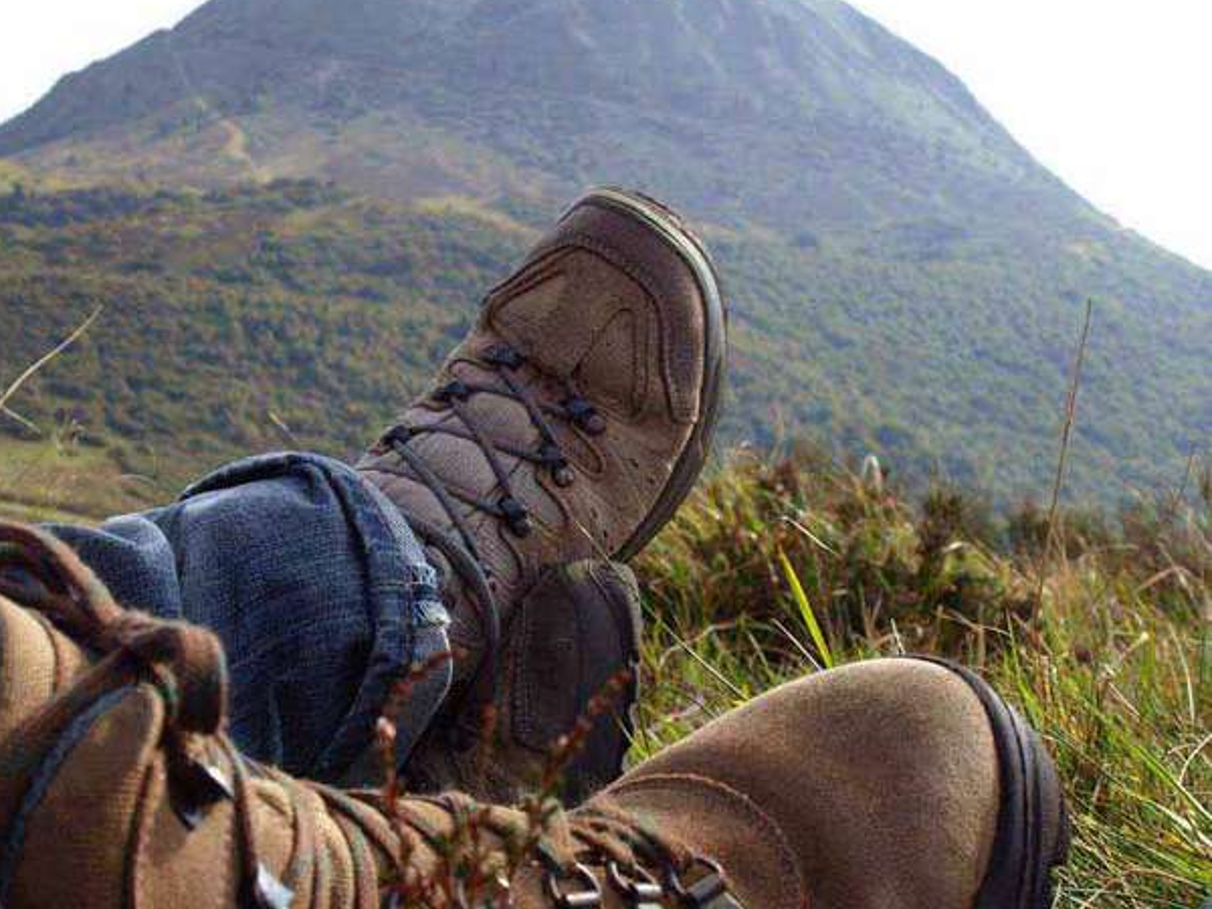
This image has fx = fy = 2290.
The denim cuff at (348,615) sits 115.9 cm from the camera.
